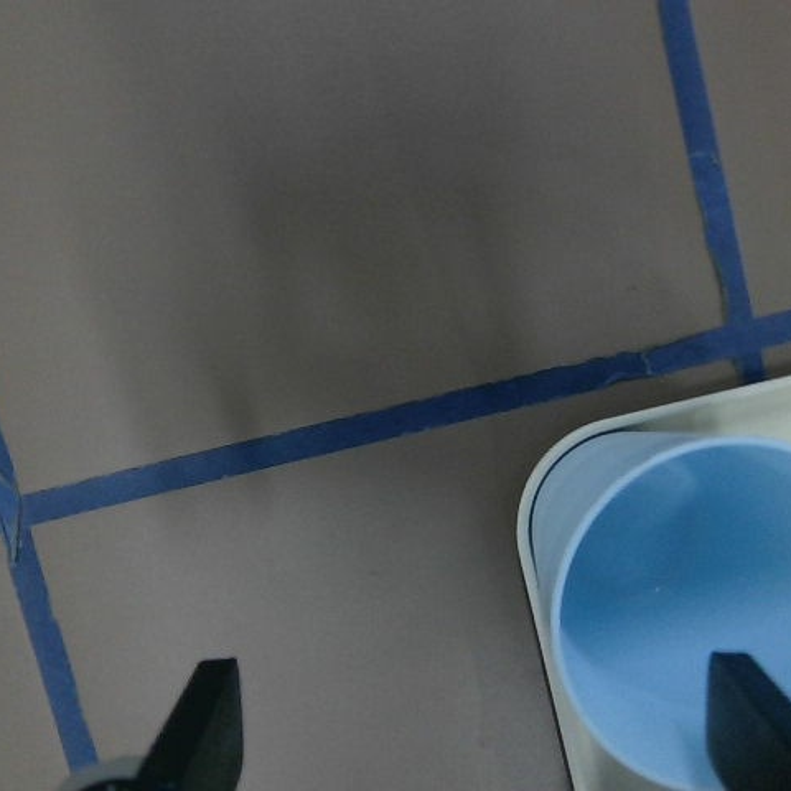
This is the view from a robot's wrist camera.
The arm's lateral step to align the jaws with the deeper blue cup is 71 millimetres to the right.
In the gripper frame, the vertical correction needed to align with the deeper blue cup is 4 millimetres up.
